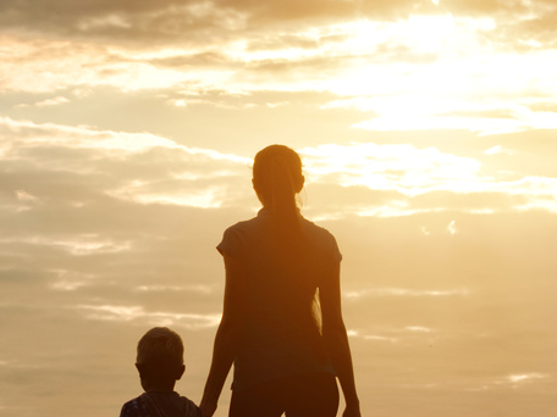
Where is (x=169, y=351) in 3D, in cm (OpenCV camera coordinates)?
(-91, 120, 1136)

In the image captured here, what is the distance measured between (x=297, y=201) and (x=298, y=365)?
1316 mm

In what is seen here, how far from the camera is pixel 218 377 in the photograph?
10.4m

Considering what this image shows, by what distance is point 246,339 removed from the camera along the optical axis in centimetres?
1047

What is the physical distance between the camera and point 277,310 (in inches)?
409

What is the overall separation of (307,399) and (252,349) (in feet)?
1.82

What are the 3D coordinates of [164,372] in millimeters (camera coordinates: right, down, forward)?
(-949, 1371, 11379)

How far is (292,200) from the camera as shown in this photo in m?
10.7

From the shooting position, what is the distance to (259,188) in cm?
1076

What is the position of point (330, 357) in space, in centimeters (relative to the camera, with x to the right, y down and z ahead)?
(39, 115, 1056)

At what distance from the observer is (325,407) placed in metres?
10.4

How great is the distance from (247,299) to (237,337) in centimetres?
30

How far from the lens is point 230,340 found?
1045 centimetres

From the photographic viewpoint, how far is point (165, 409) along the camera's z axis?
37.1 feet

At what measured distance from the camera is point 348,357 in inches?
418
